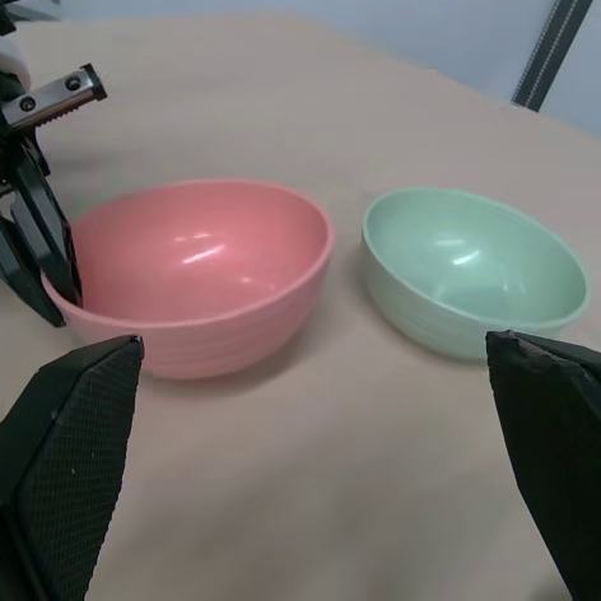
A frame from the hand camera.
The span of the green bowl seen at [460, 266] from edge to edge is 4.4 in.
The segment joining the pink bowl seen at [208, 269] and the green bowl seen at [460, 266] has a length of 6.3 in.
